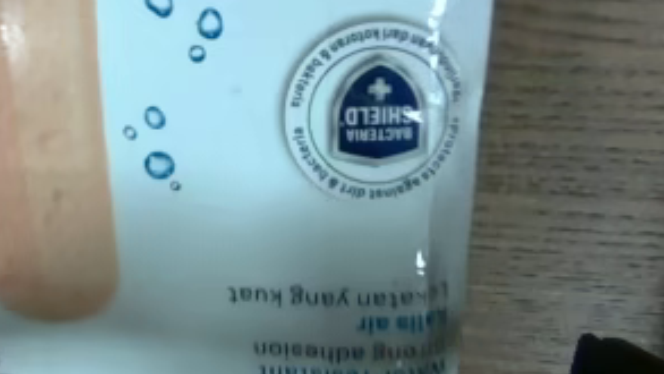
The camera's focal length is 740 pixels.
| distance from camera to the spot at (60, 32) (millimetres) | 84 |
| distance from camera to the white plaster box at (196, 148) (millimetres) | 90 |
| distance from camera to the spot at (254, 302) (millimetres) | 98 |
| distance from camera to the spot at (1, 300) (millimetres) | 96 |
